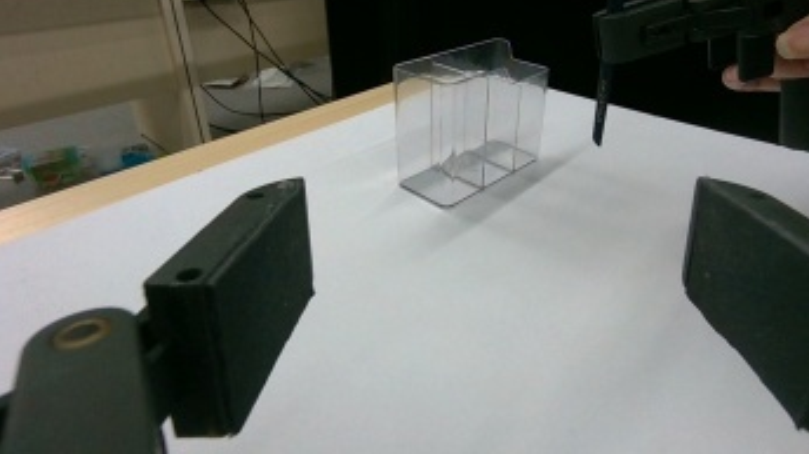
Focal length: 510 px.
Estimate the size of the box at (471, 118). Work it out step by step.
Real size: about 12.5 cm
Opposite edges: (469, 46), (474, 194)
Size in the image = sqrt((474 - 469)^2 + (194 - 46)^2) = 148 px
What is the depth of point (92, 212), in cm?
37.5
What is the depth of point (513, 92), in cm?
40.1
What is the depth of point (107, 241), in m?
0.346
